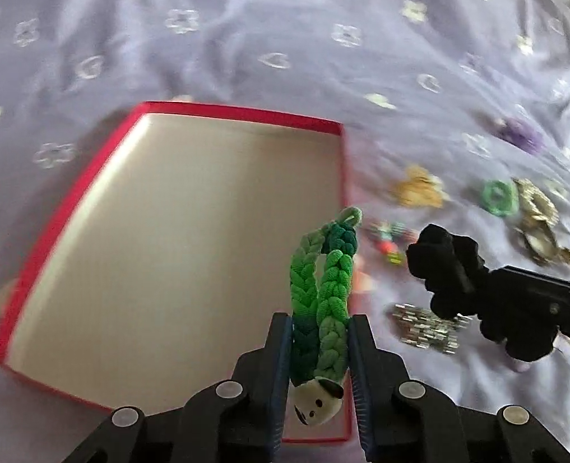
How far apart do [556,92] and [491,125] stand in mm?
282

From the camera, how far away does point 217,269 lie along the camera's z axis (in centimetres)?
23.5

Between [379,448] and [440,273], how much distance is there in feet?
0.339

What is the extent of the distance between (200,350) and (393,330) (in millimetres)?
124

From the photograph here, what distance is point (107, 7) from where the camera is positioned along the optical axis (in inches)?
13.66

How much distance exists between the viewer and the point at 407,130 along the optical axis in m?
0.375

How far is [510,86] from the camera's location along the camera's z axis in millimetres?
526

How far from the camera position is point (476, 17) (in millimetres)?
457

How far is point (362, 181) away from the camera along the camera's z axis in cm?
31.6

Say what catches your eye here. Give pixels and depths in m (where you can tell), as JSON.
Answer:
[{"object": "scrunchie", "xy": [438, 260], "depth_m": 0.148}, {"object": "green braided bracelet", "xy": [326, 284]}, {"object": "red box", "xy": [233, 111], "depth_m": 0.333}]

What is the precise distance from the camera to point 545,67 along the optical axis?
497mm

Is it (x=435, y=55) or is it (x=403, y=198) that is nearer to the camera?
(x=403, y=198)

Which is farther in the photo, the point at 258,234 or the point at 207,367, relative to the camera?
the point at 258,234

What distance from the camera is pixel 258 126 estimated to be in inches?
13.38

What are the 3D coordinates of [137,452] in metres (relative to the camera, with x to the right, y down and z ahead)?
(-0.034, 0.048, 0.060)

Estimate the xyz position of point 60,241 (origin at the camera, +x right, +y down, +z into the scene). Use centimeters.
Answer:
(-16.7, 0.7, 21.7)

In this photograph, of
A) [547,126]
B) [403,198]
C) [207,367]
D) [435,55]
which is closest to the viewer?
[207,367]

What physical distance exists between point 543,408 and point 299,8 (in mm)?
553
